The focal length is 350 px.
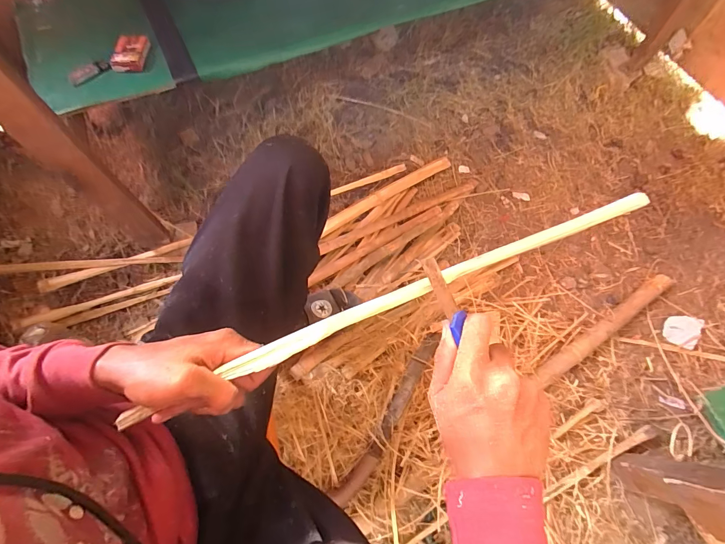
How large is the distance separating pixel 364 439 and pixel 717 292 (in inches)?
35.76

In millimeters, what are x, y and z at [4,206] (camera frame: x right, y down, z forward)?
(-788, -143, 780)

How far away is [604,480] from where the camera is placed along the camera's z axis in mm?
667

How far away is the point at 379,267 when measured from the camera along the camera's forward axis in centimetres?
84.8

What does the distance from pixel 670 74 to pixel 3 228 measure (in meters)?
1.90

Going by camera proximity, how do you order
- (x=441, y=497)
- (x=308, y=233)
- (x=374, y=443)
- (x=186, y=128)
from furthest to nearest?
1. (x=186, y=128)
2. (x=374, y=443)
3. (x=441, y=497)
4. (x=308, y=233)

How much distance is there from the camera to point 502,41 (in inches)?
46.14

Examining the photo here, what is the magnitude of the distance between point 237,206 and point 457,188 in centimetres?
71.0

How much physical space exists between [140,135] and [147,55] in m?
0.34

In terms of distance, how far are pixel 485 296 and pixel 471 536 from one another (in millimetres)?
660

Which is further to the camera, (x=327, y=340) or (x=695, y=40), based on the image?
(x=695, y=40)

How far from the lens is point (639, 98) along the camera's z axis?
111.0 centimetres

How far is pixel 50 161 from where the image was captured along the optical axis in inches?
20.92

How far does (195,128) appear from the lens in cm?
93.2

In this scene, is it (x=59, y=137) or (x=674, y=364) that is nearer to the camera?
(x=59, y=137)

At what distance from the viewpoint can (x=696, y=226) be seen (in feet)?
3.07

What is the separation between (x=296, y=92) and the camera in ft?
3.18

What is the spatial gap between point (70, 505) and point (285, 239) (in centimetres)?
28.6

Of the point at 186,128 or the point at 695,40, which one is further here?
the point at 695,40

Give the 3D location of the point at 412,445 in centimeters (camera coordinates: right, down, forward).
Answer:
(9.3, 32.6, 66.6)

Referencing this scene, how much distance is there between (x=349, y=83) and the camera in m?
1.07

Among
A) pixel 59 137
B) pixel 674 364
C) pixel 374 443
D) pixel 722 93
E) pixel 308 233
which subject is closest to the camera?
pixel 308 233

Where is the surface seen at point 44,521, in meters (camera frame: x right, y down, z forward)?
(-0.177, 0.139, 0.198)
